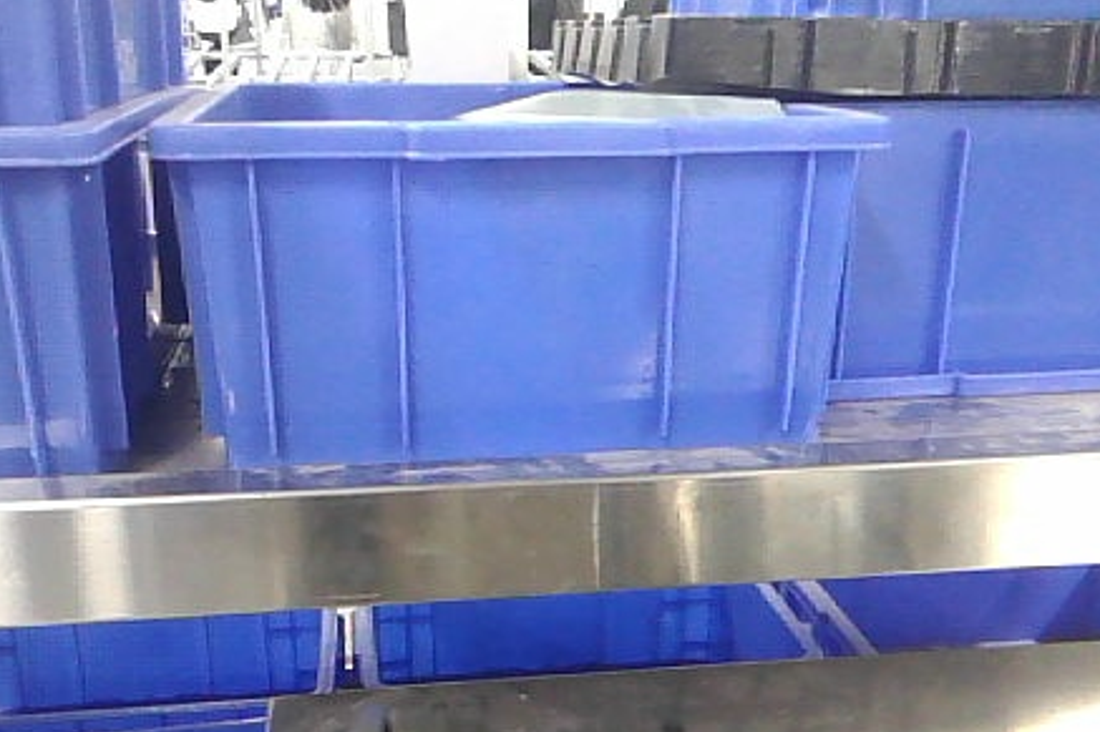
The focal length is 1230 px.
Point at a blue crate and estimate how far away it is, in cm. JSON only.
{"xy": [424, 288], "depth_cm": 60.7}
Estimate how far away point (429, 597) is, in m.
0.592
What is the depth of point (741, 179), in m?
0.604
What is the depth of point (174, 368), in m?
0.807
